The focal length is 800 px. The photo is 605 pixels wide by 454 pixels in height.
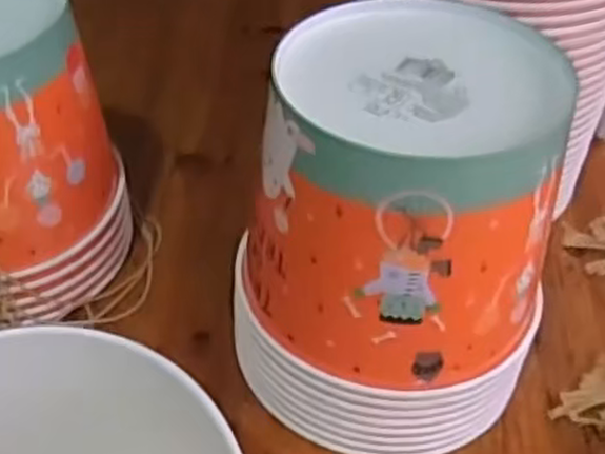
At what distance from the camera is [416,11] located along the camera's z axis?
0.41 m

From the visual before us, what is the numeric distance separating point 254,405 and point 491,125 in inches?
8.21

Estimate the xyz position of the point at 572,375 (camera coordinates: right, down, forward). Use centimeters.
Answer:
(14.9, 8.5, 49.1)

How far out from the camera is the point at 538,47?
0.40 metres

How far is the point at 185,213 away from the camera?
22.24 inches

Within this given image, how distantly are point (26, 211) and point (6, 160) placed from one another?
0.04 m

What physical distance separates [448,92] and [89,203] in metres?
0.22

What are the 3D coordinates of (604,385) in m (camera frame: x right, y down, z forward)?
(0.164, 0.088, 0.484)

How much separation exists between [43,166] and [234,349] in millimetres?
157

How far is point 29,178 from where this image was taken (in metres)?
0.43

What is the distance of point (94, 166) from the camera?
473 millimetres

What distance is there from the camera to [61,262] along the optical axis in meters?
0.47

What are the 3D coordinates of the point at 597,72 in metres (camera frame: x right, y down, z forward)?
(0.175, -0.095, 0.529)

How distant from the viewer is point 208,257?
0.53 meters

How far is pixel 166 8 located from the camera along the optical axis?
0.79m

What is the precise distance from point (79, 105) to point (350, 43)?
0.16m

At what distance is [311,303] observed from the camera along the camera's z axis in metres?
0.39
